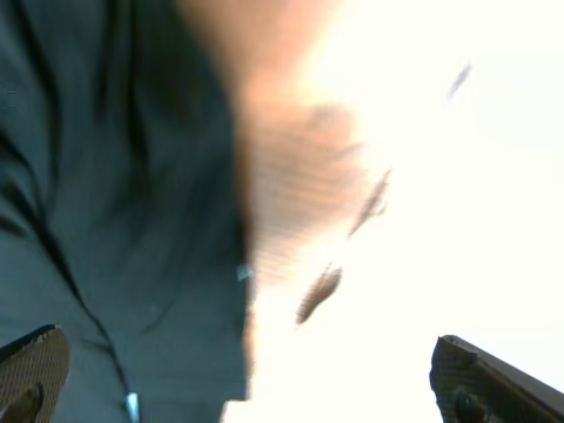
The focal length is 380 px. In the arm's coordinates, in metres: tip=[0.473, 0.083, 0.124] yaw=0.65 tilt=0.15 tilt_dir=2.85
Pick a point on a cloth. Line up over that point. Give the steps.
Cloth: pixel (56, 213)
Where the gripper would land: (272, 199)
Error right in the picture ≈ -0.108 m
Error up in the picture ≈ -0.002 m
Picture right, in the arm's axes = (cos(yaw), sin(yaw)) = (cos(0.65), sin(0.65)) = (0.796, 0.605)
Picture up, in the arm's axes = (-sin(yaw), cos(yaw)) = (-0.605, 0.796)
Move = error right × picture right + error up × picture up = -0.108 × (0.796, 0.605) + (-0.002) × (-0.605, 0.796) = (-0.085, -0.067) m
New position = tip + move = (0.473, 0.083) + (-0.085, -0.067) = (0.388, 0.016) m
Distance to move = √((-0.085)² + (-0.067)²) = 0.108 m
Lined up before moving (within 0.02 m)? 0.108 ≥ 0.02, so no
